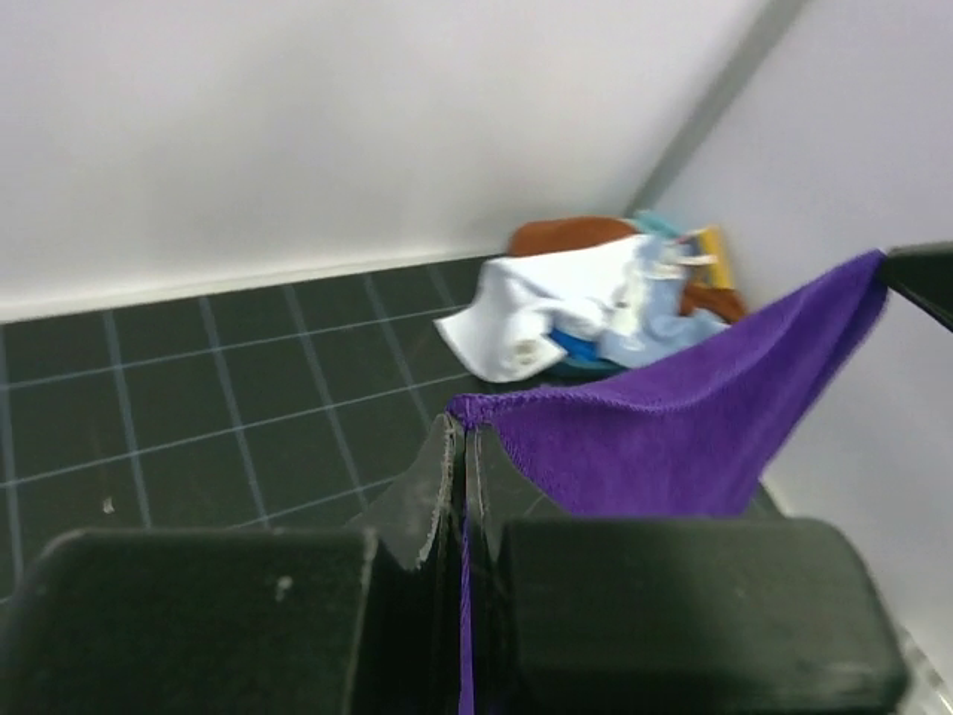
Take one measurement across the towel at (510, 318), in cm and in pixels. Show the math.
Real size ≈ 24.7 cm
Edges: (438, 330), (610, 303)
Size in pixels = sqrt((610 - 438)^2 + (330 - 303)^2) = 174 px
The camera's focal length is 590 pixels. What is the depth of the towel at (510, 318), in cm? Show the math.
Depth = focal length * real size / size in pixels = 590 * 24.7 / 174 = 83.8 cm
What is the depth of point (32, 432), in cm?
58.1
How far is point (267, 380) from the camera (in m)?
0.693
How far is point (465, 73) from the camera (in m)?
0.652
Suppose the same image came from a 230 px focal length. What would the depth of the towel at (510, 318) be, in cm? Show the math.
Depth = focal length * real size / size in pixels = 230 * 24.7 / 174 = 32.6 cm
